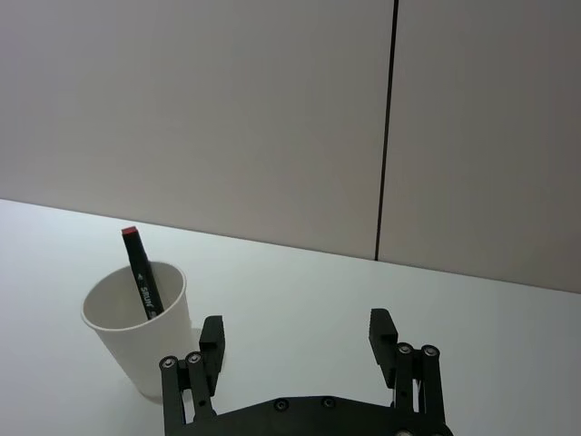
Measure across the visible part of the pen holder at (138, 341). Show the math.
Real size ≈ 7.7 cm
Edges: (111, 353), (185, 295)
Size in the image = sqrt((185 - 111)^2 + (353 - 295)^2) = 94 px
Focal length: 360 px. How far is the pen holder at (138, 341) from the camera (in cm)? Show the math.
Depth = focal length * real size / size in the image = 360 * 7.7 / 94 = 29.5 cm
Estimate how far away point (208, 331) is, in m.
0.157
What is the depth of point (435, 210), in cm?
43.8
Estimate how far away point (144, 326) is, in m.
0.283
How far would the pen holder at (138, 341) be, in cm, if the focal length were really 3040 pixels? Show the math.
Depth = focal length * real size / size in the image = 3040 * 7.7 / 94 = 249.0 cm
